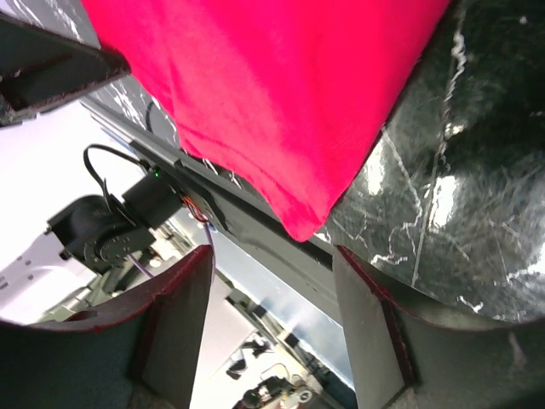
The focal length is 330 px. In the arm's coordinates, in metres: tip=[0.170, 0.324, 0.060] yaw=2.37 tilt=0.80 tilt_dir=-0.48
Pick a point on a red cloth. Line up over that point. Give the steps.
Red cloth: pixel (278, 89)
Where the gripper would land: (330, 195)
Error right in the picture ≈ -0.035 m
Error up in the picture ≈ 0.042 m
Picture right, in the arm's axes = (cos(yaw), sin(yaw)) = (cos(2.37), sin(2.37)) = (-0.717, 0.697)
Picture up, in the arm's axes = (-sin(yaw), cos(yaw)) = (-0.697, -0.717)
Move = error right · picture right + error up · picture up = -0.035 · (-0.717, 0.697) + 0.042 · (-0.697, -0.717) = (-0.004, -0.055) m
Goal = tip + move = (0.170, 0.324) + (-0.004, -0.055) = (0.166, 0.269) m
Length of the move = √((-0.004)² + (-0.055)²) = 0.055 m
Lined up before moving (within 0.02 m)? 0.055 ≥ 0.02, so no
